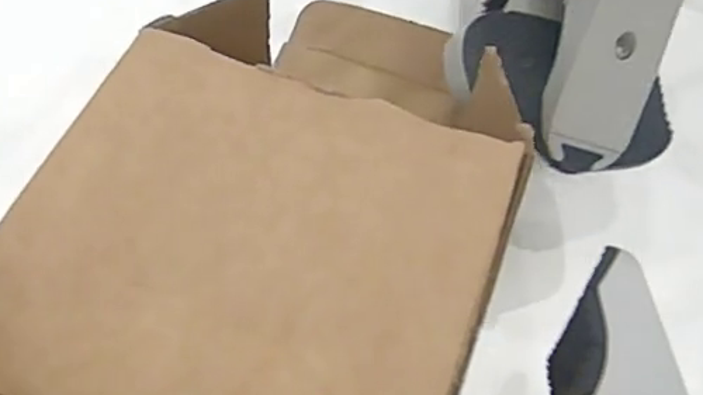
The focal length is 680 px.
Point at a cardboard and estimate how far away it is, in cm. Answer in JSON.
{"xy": [220, 315], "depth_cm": 9.8}
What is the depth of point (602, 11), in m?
0.150
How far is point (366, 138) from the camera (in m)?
0.117
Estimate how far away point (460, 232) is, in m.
0.107
